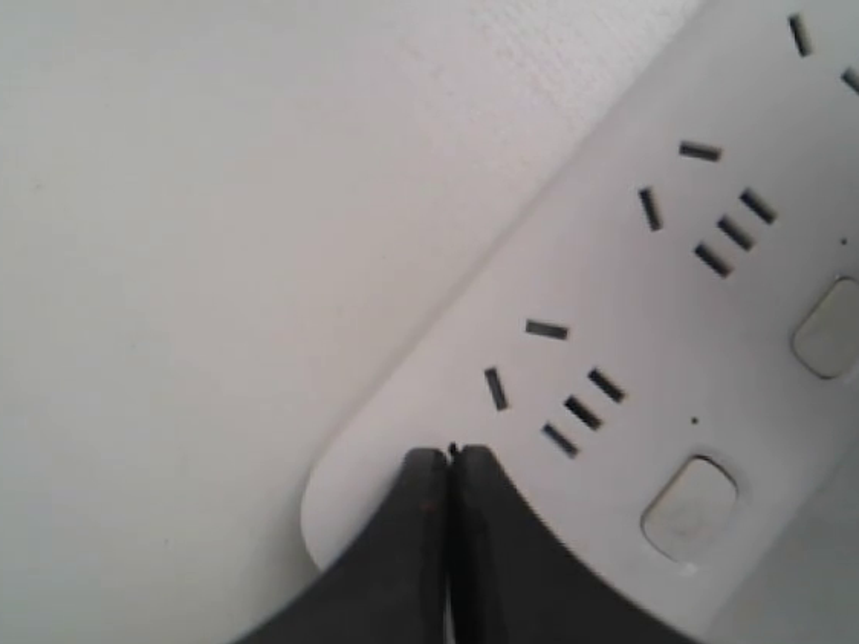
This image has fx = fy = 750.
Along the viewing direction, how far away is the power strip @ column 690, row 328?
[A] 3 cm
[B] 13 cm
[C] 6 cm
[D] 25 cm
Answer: [B] 13 cm
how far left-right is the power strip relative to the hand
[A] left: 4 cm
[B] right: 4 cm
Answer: [B] right: 4 cm
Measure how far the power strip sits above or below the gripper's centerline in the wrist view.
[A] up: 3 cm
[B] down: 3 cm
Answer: [A] up: 3 cm
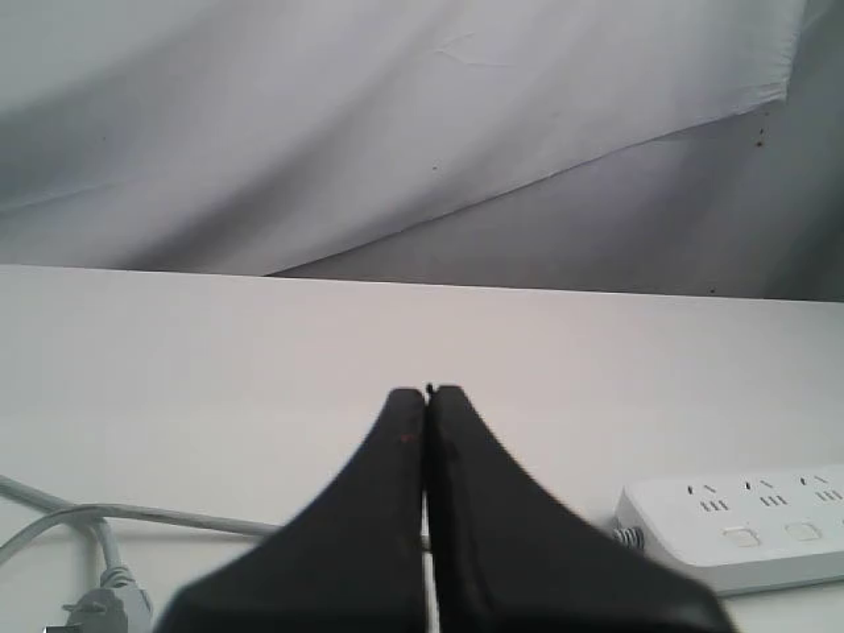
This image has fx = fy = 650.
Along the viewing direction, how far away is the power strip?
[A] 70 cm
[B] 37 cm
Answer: [B] 37 cm
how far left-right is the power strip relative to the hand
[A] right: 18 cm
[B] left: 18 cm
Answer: [A] right: 18 cm
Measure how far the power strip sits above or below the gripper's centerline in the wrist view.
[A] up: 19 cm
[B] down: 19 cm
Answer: [B] down: 19 cm
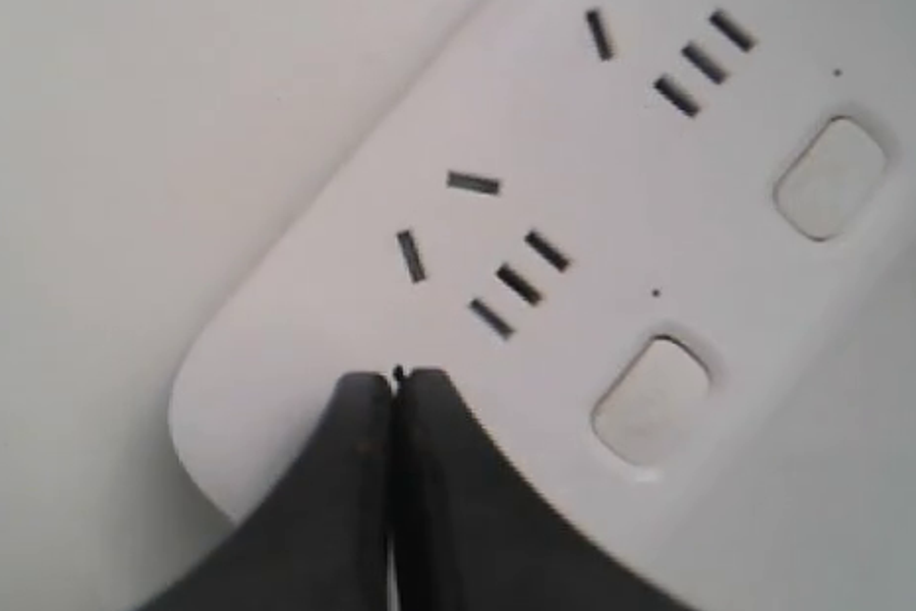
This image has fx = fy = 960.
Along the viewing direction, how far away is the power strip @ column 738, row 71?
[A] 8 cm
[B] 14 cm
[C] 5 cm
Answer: [B] 14 cm
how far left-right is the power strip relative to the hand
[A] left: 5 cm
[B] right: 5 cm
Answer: [B] right: 5 cm
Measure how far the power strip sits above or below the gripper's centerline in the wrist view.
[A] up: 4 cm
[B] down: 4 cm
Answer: [A] up: 4 cm
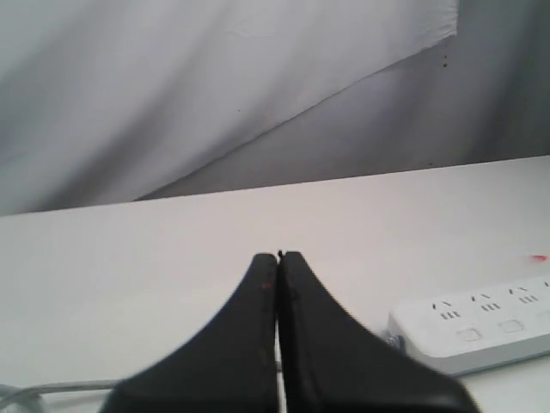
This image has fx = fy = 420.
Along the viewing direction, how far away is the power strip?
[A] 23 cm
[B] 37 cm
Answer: [B] 37 cm
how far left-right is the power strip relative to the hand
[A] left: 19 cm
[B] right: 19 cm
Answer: [B] right: 19 cm
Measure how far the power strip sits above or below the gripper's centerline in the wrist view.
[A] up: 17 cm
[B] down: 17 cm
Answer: [B] down: 17 cm
